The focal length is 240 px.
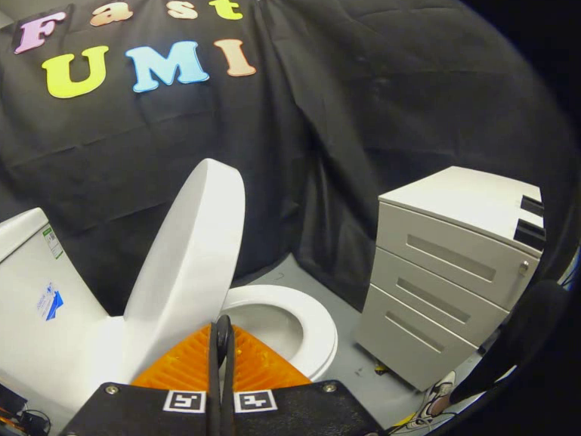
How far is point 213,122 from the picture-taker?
101.3 centimetres

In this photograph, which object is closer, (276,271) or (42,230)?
(42,230)

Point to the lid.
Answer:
[188,258]

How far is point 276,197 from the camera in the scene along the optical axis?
51.86 inches

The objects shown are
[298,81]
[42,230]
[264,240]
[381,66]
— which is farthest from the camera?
[264,240]

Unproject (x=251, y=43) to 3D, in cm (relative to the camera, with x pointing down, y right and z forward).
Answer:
(-112.4, -12.3, 101.5)

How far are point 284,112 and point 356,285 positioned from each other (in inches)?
41.67

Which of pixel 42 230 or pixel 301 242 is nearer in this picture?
pixel 42 230

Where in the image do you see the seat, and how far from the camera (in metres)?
[316,326], 0.374 metres

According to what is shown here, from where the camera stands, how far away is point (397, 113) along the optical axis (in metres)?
0.82

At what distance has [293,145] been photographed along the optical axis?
1.24 metres

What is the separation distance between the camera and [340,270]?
1.21 meters

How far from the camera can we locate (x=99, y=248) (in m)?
0.80

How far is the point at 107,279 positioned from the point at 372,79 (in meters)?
1.56

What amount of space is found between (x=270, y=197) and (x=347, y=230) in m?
0.45

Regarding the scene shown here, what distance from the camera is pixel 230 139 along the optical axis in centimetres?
109.0

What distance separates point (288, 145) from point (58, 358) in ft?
4.30

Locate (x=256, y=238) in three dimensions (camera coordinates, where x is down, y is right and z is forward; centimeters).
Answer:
(12.7, -18.2, 130.8)

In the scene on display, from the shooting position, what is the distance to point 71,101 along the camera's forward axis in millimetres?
572
